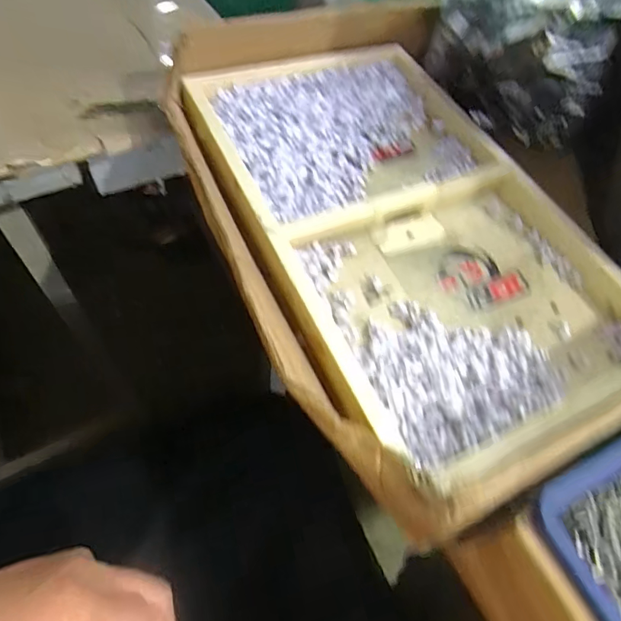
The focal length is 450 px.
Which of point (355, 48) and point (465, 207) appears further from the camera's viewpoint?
point (355, 48)

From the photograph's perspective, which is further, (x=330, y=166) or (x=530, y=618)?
(x=330, y=166)

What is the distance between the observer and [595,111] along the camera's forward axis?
315 mm

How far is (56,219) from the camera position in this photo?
1.067 m

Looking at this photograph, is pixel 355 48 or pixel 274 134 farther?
pixel 355 48

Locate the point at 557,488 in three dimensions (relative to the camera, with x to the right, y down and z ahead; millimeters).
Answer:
(95, 69, 175)

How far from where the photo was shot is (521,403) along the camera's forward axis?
0.233 metres

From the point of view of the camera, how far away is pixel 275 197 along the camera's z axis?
29.0cm

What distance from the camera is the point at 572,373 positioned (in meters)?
0.255

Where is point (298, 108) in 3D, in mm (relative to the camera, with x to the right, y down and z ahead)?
(-9, -147, 326)

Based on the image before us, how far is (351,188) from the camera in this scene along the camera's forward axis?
0.313 meters

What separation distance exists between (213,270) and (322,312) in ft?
3.120

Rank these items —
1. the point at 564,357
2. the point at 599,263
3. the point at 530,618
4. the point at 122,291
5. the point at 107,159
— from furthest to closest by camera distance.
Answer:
the point at 122,291 → the point at 107,159 → the point at 599,263 → the point at 564,357 → the point at 530,618

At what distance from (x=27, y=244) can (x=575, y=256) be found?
0.483m

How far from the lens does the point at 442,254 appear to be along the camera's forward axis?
11.65 inches

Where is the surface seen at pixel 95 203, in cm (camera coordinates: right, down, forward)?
(-51.6, -25.7, 108.0)

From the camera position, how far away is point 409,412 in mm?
230

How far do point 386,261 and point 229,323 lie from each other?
970 millimetres

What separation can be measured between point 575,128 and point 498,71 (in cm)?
7.7

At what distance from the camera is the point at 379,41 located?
1.267ft

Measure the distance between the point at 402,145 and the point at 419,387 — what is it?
19.9 centimetres

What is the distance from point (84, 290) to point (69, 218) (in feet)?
0.577

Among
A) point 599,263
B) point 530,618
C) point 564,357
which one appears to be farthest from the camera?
point 599,263
